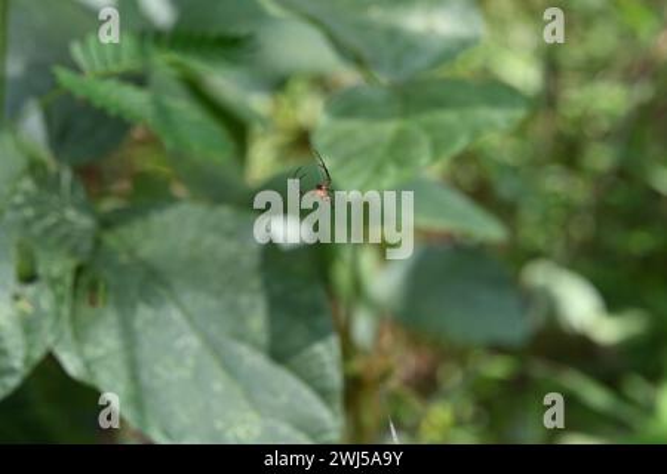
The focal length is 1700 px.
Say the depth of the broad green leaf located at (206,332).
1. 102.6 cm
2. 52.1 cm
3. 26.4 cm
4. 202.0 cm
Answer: 2.
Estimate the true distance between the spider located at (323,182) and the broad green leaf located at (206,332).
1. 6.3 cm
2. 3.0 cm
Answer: 1.
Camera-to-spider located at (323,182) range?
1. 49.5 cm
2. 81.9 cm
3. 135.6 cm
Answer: 1.
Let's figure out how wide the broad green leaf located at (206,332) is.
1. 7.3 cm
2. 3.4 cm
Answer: 1.
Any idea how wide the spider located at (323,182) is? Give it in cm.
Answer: 0.9 cm
